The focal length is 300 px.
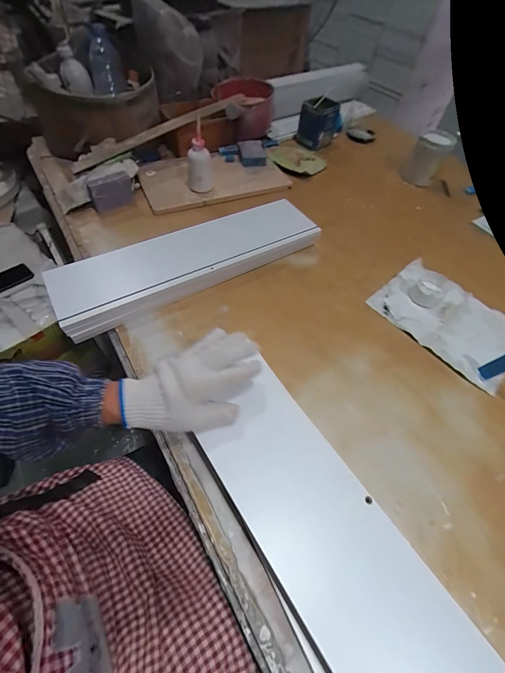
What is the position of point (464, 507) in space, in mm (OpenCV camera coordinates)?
(295, 237, 414)

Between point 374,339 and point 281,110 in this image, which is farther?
point 281,110

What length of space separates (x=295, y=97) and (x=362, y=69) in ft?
1.380

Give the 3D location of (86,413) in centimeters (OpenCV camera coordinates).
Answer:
(-17.8, 8.3, 31.8)

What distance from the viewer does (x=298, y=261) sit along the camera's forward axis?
67.0 cm

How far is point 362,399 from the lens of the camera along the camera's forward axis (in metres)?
0.490

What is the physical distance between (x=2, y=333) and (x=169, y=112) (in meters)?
0.796

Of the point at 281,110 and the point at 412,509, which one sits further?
the point at 281,110

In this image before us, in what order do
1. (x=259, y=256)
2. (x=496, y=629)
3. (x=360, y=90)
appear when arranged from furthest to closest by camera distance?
1. (x=360, y=90)
2. (x=259, y=256)
3. (x=496, y=629)

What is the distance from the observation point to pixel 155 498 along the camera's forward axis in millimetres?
518

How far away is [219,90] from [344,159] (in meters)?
0.433

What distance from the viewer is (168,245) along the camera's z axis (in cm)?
65.9

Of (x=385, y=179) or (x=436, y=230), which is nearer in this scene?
(x=436, y=230)

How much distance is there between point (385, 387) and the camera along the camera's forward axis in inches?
19.91

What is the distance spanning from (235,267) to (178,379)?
12.60 inches

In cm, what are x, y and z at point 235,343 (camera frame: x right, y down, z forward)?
(-2.3, 0.9, 39.7)

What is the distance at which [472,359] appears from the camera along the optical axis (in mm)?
542

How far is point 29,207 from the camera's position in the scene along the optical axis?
3.810ft

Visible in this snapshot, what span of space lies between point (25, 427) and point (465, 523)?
547mm

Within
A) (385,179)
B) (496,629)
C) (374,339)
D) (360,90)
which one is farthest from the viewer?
(360,90)

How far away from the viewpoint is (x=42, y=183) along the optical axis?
2.844 ft

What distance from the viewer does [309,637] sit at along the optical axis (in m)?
0.311

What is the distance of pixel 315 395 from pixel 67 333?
1.400 ft
